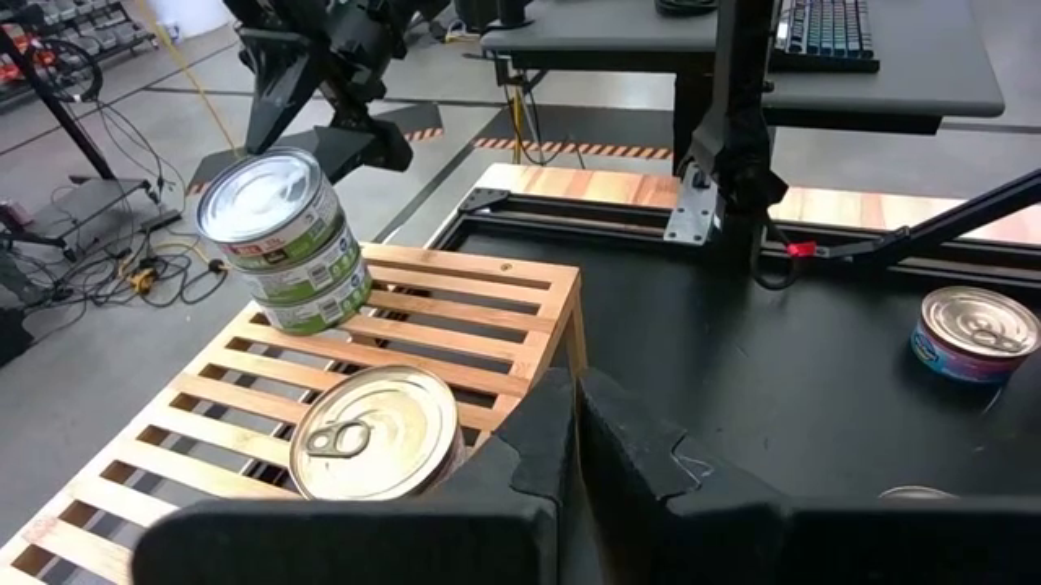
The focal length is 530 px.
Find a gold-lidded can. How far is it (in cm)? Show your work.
Location: (378, 436)
Endpoints: (291, 449), (457, 419)
Apparent size = √((457 − 291)² + (449 − 419)²) = 169 px
Actual size ≈ 8.5 cm
Distance from the camera = focal length × actual size ÷ apparent size = 530 × 8.5 ÷ 169 = 26.7 cm
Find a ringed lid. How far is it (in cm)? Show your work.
Location: (257, 195)
Endpoints: (200, 225), (318, 166)
Apparent size = √((318 − 200)² + (225 − 166)²) = 132 px
Actual size ≈ 8.2 cm
Distance from the camera = focal length × actual size ÷ apparent size = 530 × 8.2 ÷ 132 = 32.9 cm
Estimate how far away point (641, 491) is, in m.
0.063
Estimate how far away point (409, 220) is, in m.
2.298
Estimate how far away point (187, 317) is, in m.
2.039
